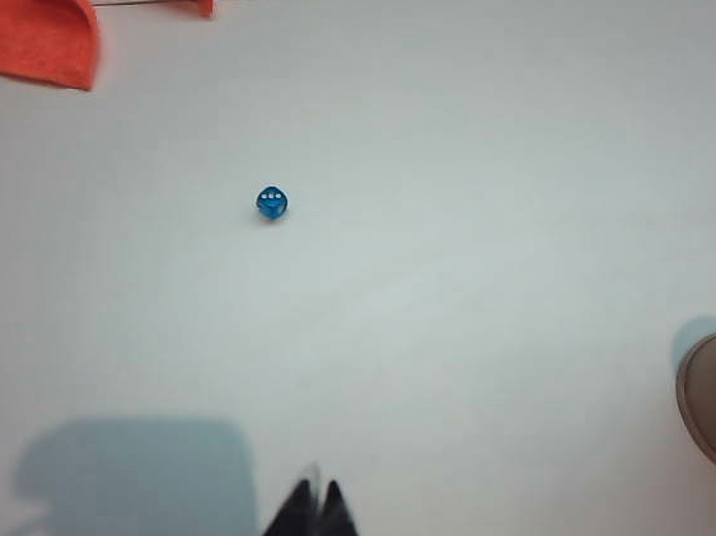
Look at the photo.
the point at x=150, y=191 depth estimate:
292 millimetres
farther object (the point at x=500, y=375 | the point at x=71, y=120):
the point at x=71, y=120
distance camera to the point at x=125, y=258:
274 millimetres
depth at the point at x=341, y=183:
303 millimetres
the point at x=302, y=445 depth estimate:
241 millimetres
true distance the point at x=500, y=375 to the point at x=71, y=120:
253 millimetres
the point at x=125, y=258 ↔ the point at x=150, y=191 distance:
39 millimetres
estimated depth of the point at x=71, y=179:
291 millimetres
